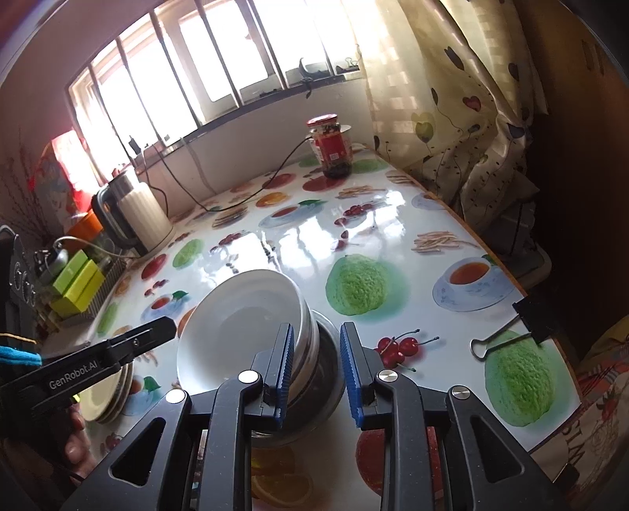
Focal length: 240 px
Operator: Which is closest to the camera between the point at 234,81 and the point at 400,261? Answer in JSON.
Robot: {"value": "point at 400,261"}
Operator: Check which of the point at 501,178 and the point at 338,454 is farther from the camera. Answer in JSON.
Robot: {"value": "point at 501,178"}
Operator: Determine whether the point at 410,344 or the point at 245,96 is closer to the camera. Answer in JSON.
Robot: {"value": "point at 410,344"}
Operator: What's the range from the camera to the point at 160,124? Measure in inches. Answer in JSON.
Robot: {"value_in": 21.5}
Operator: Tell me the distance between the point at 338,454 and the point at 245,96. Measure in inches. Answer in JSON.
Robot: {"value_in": 31.5}
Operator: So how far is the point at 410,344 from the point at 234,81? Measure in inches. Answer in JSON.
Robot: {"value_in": 29.2}
